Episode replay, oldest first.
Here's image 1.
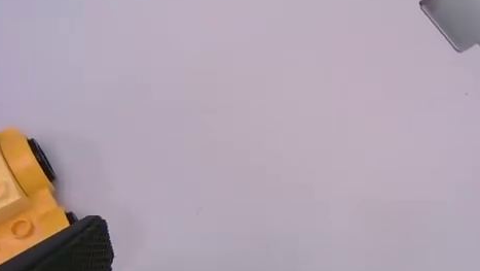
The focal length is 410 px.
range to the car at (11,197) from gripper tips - 17.0 cm
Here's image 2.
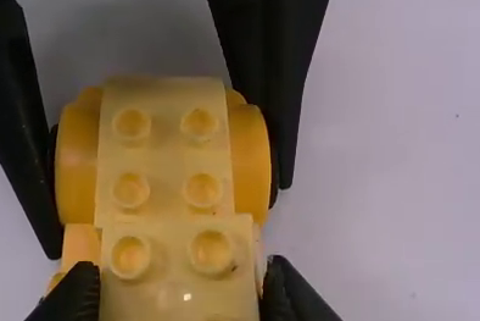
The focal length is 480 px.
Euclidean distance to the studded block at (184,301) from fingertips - 1.0 cm
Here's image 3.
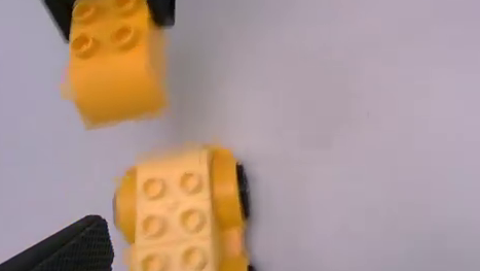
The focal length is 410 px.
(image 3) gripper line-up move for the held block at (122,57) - 6.8 cm to the left, 1.7 cm up
